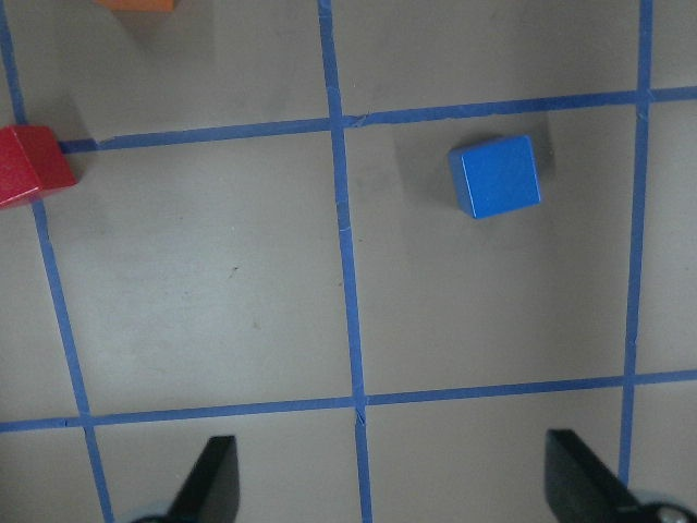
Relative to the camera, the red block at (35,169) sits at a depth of 35.8cm.
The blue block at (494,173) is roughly 5.8cm across.
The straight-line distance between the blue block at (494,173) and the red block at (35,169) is 32.4cm.
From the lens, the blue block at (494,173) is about 35.3cm away.
